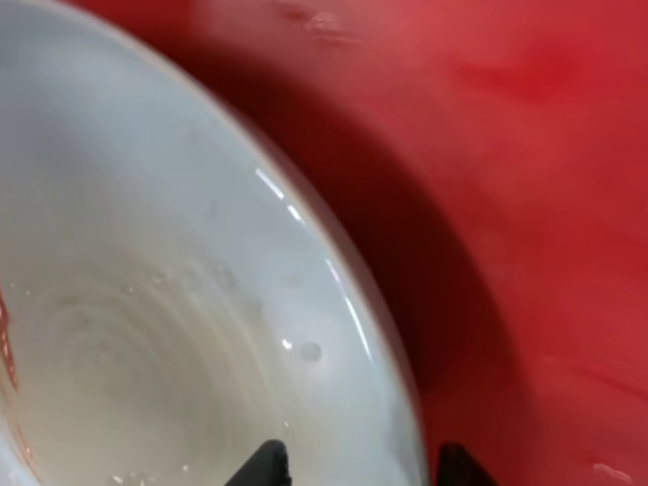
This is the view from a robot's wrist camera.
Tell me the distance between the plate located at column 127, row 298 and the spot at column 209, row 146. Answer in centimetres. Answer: It comes to 4.4 cm.
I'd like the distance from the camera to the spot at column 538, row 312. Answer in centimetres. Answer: I'd estimate 9.1 cm.
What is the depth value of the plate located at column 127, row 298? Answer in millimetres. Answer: Its depth is about 128 mm.
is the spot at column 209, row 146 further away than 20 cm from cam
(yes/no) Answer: no
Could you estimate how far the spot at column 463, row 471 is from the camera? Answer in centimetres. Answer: It's about 7.8 cm away.
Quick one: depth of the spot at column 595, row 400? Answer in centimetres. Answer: Roughly 9.1 cm.
